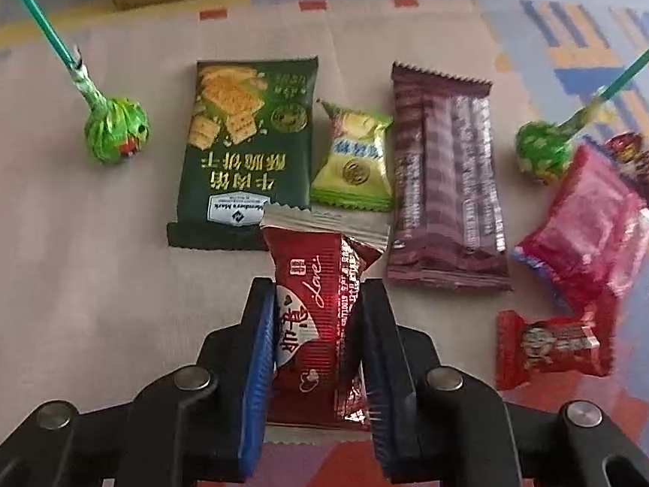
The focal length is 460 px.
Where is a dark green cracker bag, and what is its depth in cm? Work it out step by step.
Pixel: (248, 146)
Endpoints: (185, 148), (310, 156)
Size in the image = √((310 - 185)² + (156 - 148)²) = 125 px
Physical size ≈ 4.6 cm
Distance from the camera = focal length × physical size / size in the image = 460 × 4.6 / 125 = 16.9 cm
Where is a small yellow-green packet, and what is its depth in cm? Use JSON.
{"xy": [353, 157], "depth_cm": 16.5}
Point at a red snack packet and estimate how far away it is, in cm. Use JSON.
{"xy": [319, 326], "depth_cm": 11.1}
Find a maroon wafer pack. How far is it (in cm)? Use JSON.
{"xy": [447, 183], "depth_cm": 16.8}
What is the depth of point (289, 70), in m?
0.192
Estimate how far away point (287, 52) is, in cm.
20.6
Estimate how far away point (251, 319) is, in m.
0.101
